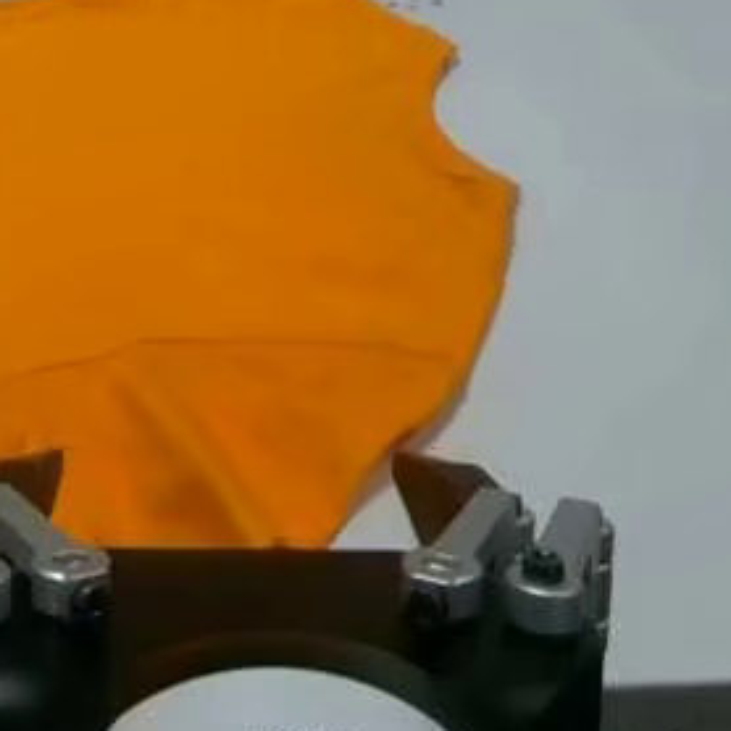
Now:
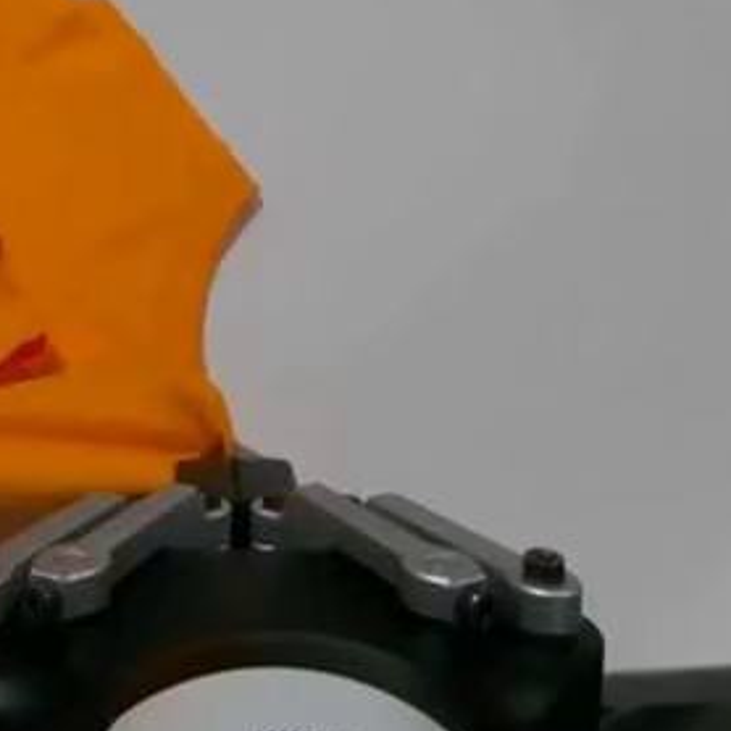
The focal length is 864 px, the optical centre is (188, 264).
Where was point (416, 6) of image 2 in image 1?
[597, 47]
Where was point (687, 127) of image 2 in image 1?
out of view
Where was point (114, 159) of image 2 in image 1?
[332, 192]
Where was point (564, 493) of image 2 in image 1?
out of view
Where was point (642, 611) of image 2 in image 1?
out of view
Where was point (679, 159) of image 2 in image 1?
out of view
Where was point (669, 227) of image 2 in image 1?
out of view
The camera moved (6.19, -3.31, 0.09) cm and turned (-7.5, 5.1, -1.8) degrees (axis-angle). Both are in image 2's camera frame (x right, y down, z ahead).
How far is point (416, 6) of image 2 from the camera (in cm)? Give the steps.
Same point in image 1: (597, 47)
Lens distortion: small
Without the rotation = (597, 47) rotated by (7.5, -5.1, 1.8) degrees = (529, -55)
Shift in x = 529 − 416 = 113 px
Pixels from centre = 529 − 188 = 341 px
Depth = (focal length × move right − pixels from centre × move ahead) ÷ shift = (864 × 6.19 − 341 × 0.09) ÷ 113 = (5348.16 − 30.69) ÷ 113 = 5317.47 ÷ 113 = 47.1 cm
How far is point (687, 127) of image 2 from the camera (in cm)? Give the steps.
Same point in image 1: out of view, so can't triangulate
Estimated depth ≈ 38.1 cm
